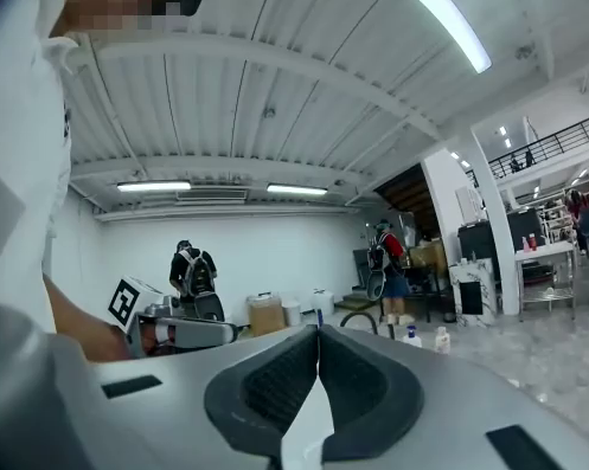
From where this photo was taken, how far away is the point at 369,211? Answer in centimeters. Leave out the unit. 522.2
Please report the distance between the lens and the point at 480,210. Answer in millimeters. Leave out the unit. 2865
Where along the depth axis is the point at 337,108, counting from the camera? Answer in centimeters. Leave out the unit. 185.6
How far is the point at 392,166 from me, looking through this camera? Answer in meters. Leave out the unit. 2.923
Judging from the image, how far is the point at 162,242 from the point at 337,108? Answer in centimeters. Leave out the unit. 397.7
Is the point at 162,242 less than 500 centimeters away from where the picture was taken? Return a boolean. true
